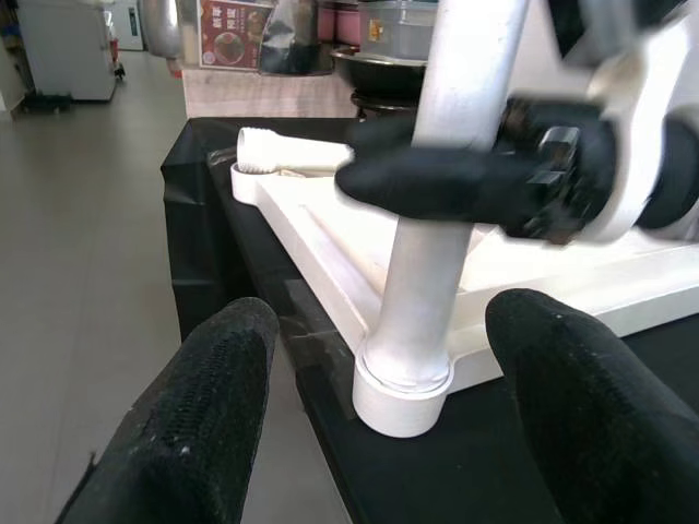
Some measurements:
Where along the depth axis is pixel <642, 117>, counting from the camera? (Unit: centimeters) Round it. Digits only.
15

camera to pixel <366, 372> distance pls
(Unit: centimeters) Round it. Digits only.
25

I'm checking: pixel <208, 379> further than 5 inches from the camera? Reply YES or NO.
NO

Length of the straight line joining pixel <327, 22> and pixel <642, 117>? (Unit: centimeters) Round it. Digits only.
142

